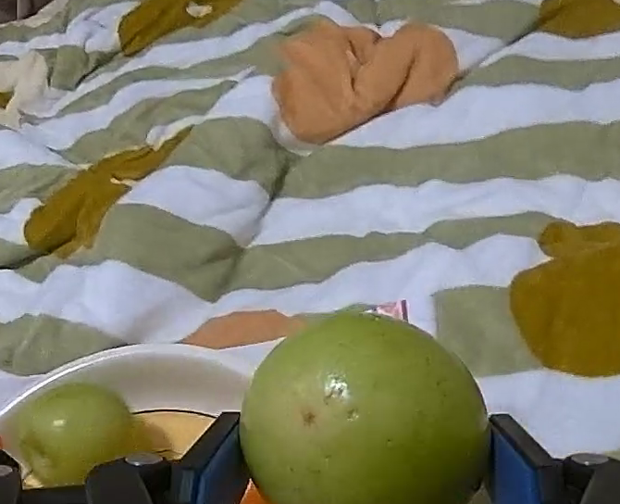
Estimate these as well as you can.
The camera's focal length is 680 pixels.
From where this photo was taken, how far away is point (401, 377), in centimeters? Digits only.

11.7

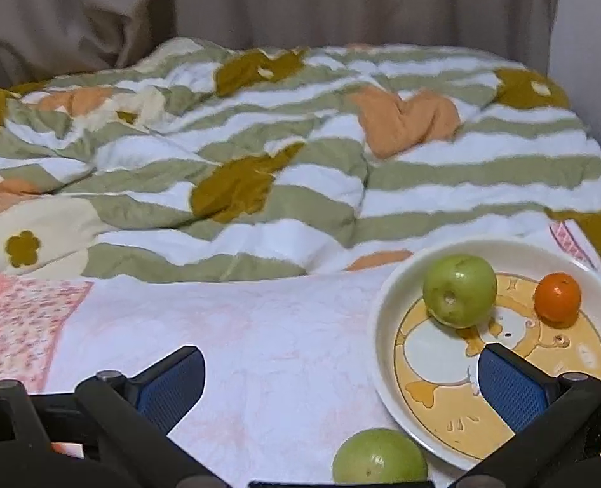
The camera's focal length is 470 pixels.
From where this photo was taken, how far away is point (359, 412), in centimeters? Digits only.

30.0

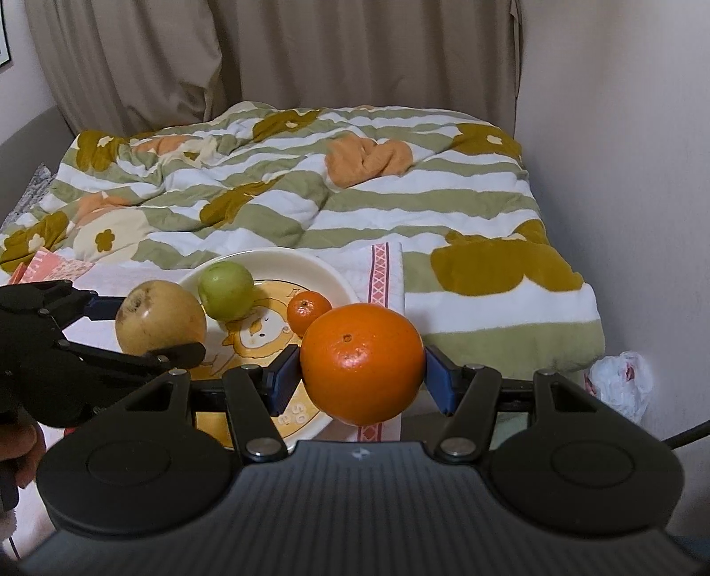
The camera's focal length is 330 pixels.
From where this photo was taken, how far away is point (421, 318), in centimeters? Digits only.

43.3

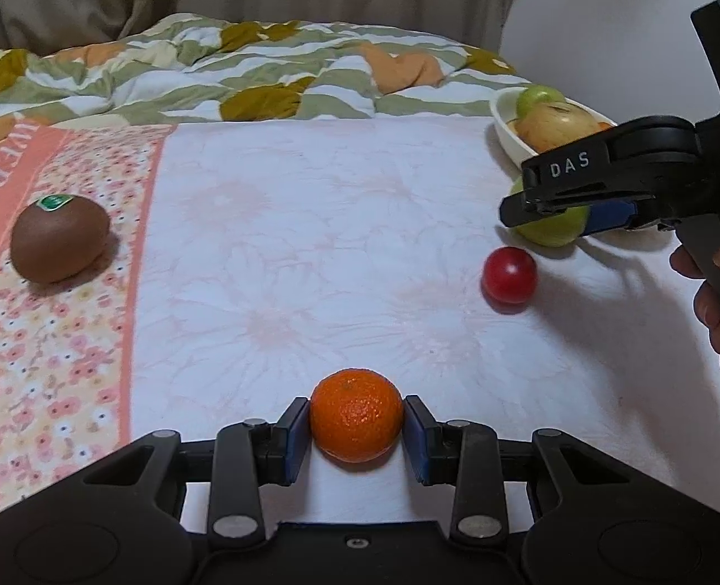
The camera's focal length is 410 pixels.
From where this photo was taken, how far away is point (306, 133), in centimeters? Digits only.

30.5

